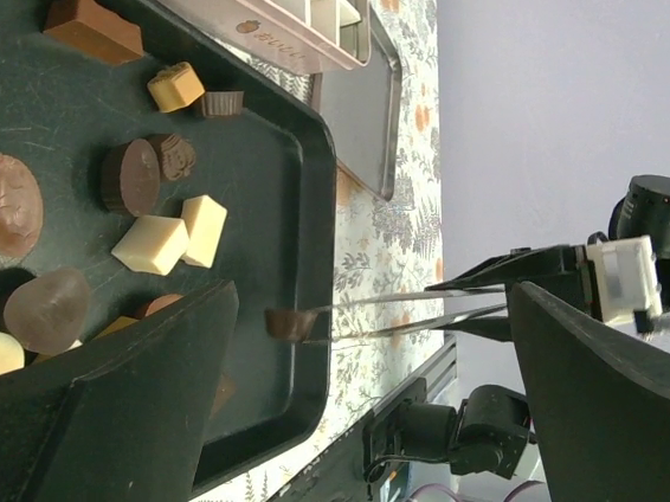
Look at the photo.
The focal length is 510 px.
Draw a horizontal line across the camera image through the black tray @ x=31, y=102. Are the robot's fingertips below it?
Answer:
Yes.
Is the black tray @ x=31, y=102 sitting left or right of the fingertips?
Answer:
My answer: left.
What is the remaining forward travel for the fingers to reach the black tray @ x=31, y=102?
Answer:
About 0.089 m along the axis.
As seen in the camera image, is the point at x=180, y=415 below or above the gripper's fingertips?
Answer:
The point at x=180, y=415 appears below the gripper's fingertips in the camera image.
